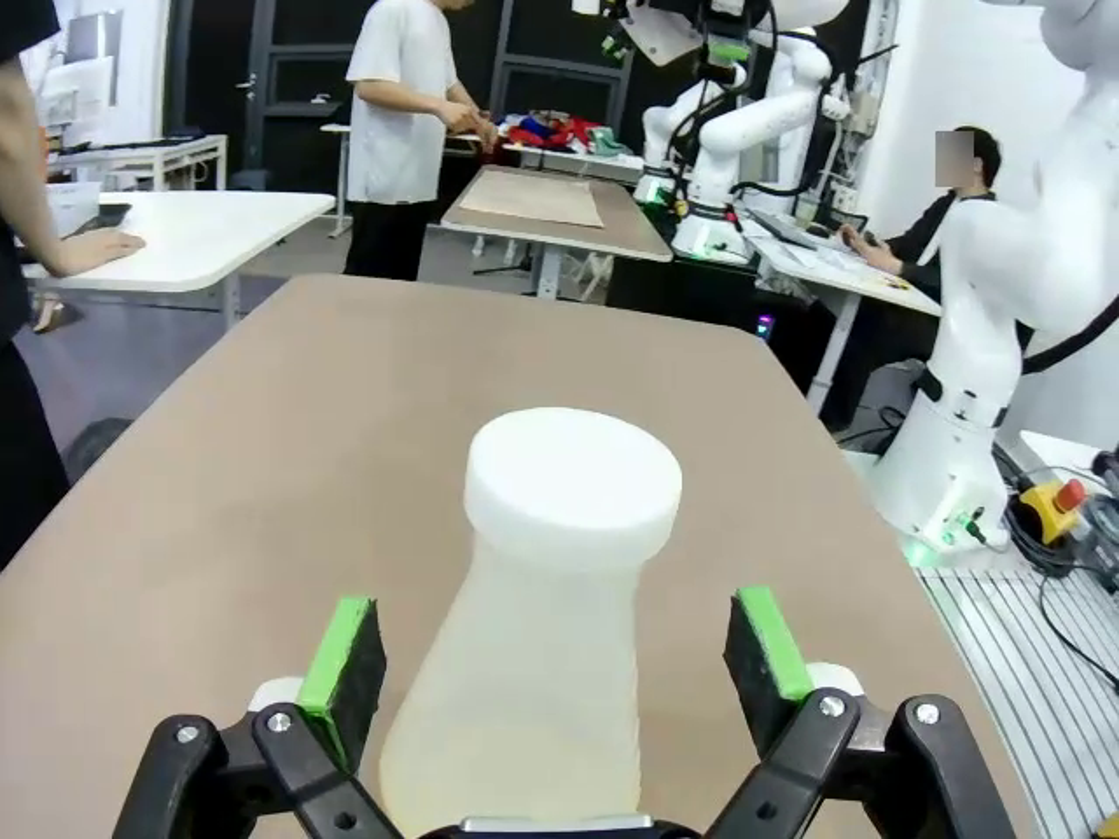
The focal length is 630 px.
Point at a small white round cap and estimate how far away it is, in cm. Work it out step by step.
Position in the image: (572, 490)
Opposite edges: (468, 475), (677, 505)
Size in pixels = √((677 − 468)² + (505 − 475)²) = 211 px
Real size ≈ 4.7 cm
Distance = focal length × real size ÷ size in pixels = 630 × 4.7 ÷ 211 = 14.0 cm
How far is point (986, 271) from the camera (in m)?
0.544
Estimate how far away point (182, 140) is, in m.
3.214
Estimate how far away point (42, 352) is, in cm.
225.9
